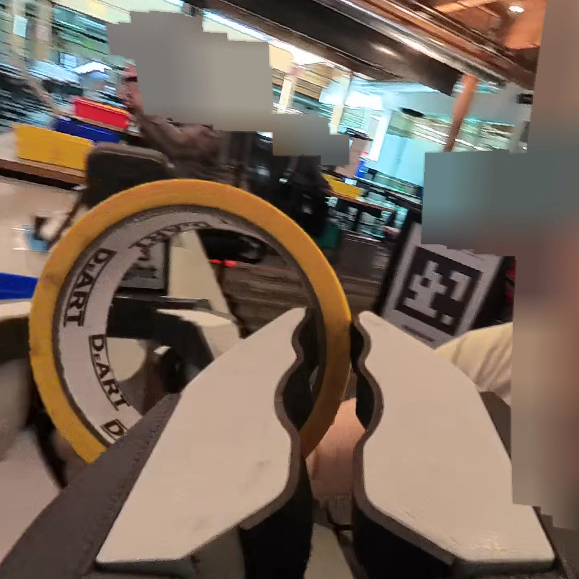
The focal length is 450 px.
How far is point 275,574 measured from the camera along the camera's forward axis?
0.366 metres

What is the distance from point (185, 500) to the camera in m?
0.070

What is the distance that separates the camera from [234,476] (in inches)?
2.90

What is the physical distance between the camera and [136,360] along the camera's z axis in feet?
2.137

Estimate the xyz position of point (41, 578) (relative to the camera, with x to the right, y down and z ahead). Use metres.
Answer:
(-0.033, 0.039, 0.060)

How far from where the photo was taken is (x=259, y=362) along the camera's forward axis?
10.3 cm

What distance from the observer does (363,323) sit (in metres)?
0.117

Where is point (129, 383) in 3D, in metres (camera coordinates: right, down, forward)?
(-0.079, 0.051, 0.236)

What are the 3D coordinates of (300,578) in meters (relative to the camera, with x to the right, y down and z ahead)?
(0.012, 0.276, 0.397)

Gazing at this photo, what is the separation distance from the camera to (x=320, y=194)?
494.6 centimetres

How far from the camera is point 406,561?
0.062m

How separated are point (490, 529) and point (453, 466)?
0.013 metres

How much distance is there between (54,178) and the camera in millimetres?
1851

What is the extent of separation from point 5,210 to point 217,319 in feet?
4.847
